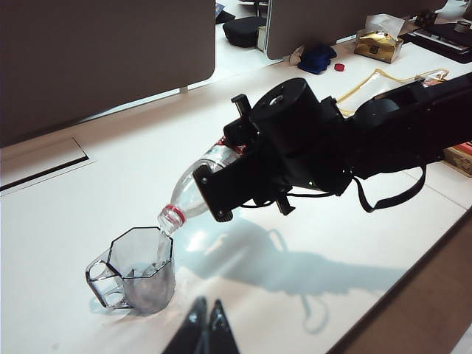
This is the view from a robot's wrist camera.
- forward reach from fingertips to the bottle at [187, 204]: 28.3 cm
- the mug at [144, 287] separation from fingertips: 35.3 cm
- TCP lateral offset to the bottle at [187, 204]: Left: 6.1 cm
